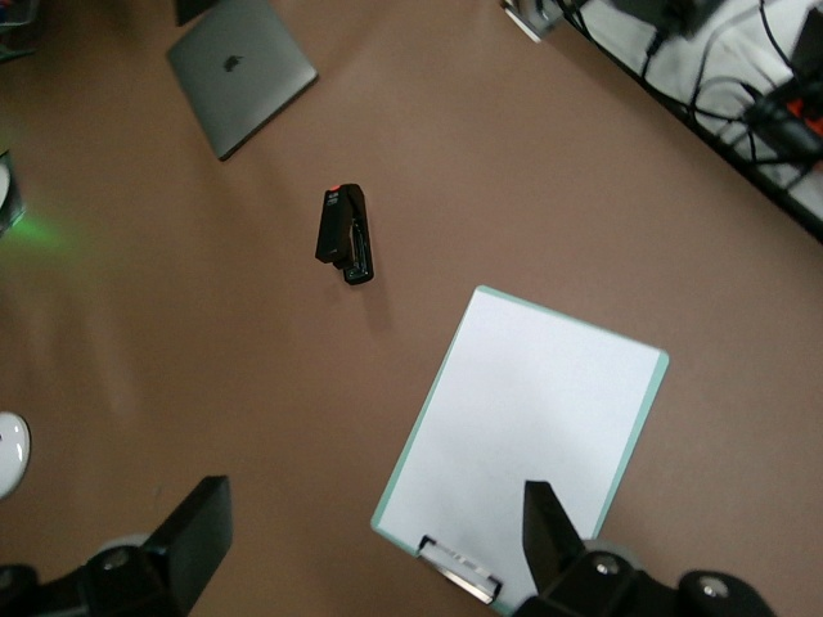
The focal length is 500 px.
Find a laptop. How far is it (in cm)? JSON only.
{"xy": [238, 64], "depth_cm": 83.8}
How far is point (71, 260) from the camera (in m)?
0.891
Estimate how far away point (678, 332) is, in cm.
50.5
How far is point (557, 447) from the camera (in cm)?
51.8
